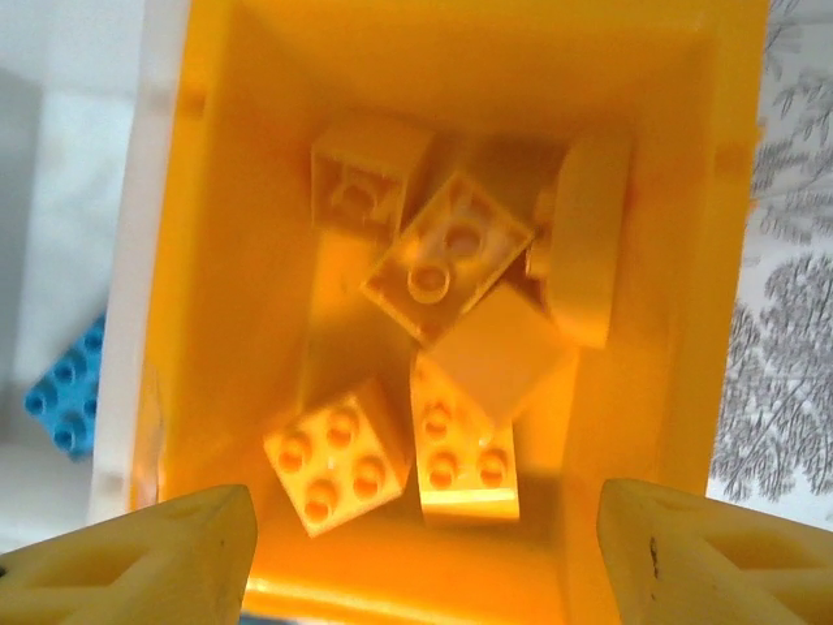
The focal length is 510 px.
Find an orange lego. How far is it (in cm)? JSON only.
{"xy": [340, 461], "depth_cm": 14.5}
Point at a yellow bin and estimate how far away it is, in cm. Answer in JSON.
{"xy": [262, 326], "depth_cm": 14.6}
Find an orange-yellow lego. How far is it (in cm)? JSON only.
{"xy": [464, 240], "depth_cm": 15.8}
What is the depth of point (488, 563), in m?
0.162
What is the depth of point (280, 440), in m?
0.147
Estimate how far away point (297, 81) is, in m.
0.138
